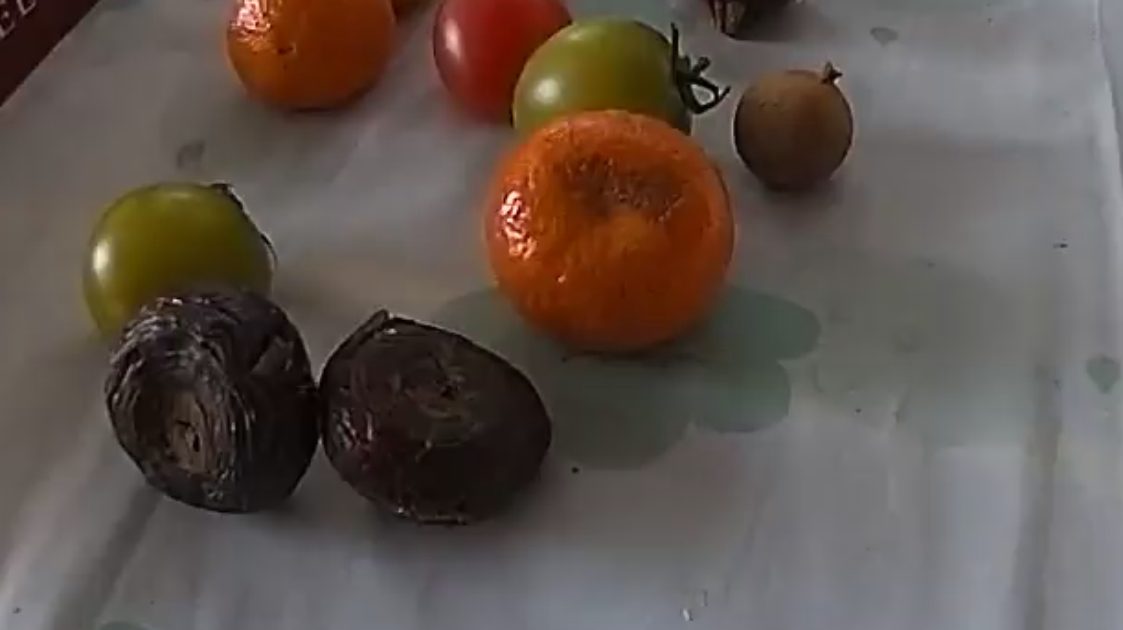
**To make the small brown fruit near (x=791, y=123) bump the red tomato near (x=495, y=24) by a sideways shove, should the shove go rightward or leftward, as the camera sees it?**
leftward

**Putting the red tomato near (x=495, y=24) into the spot the small brown fruit near (x=791, y=123) currently occupies means moving it which way in the image, left or right?**
right

